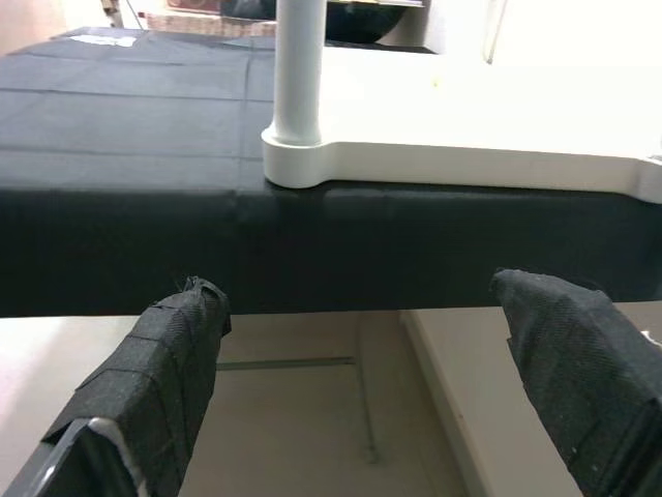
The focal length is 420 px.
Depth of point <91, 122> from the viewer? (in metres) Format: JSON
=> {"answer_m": 0.380}
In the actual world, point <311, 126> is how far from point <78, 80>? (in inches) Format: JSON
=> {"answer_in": 15.2}
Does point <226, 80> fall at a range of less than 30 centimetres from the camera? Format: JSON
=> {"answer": false}
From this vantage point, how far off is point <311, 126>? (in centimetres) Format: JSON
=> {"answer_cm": 29.8}
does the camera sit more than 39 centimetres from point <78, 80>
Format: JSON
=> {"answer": true}
